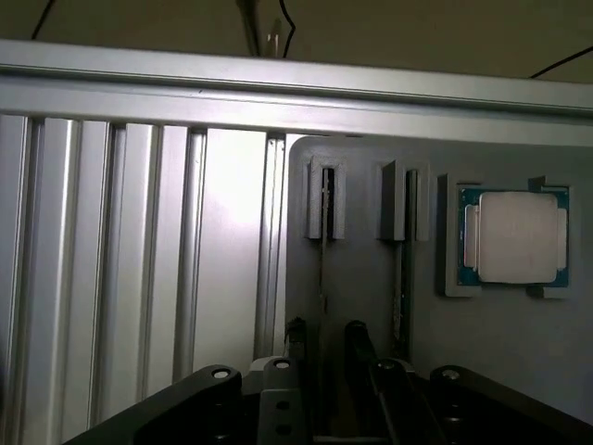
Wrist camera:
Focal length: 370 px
The camera is separated from the surface at (279, 275) by eighteen centimetres.
The camera is separated from the surface at (28, 17) by one hundred two centimetres.
The camera is separated from the surface at (331, 44) by one hundred five centimetres.
The camera is separated from the surface at (33, 85) by eighteen centimetres.
The camera is separated from the surface at (461, 235) by seventeen centimetres.
The camera is separated from the surface at (125, 360) by eighteen centimetres.
